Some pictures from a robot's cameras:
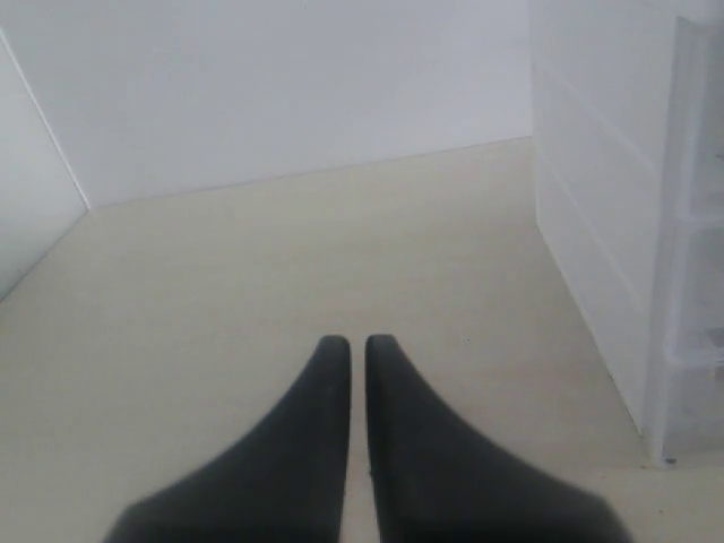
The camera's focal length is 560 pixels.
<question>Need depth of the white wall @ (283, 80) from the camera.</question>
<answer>56.9 cm</answer>
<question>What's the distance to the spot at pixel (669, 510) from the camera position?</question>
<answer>23.8 cm</answer>
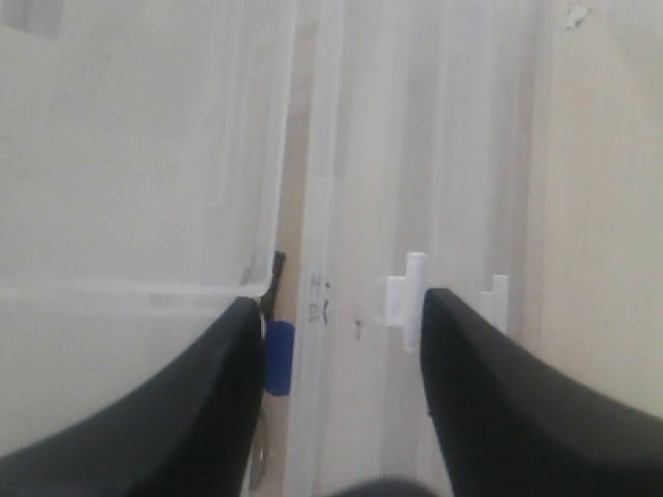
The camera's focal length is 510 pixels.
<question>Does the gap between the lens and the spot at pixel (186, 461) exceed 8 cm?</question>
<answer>no</answer>
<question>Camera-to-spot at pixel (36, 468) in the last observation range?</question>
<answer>5.4 cm</answer>
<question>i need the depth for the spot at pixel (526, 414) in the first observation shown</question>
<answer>29.3 cm</answer>
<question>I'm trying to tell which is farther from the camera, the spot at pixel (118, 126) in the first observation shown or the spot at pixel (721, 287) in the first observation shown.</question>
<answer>the spot at pixel (118, 126) in the first observation shown</answer>
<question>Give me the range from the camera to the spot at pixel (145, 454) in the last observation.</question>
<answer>5.8 cm</answer>
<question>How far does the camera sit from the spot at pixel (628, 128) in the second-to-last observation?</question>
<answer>21.8 cm</answer>
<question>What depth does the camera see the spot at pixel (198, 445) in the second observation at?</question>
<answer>6.8 cm</answer>
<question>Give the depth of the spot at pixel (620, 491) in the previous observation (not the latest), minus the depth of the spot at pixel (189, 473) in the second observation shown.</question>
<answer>18.7 cm</answer>
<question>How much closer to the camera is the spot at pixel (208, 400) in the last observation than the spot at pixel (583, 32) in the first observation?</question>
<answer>18.2 cm</answer>
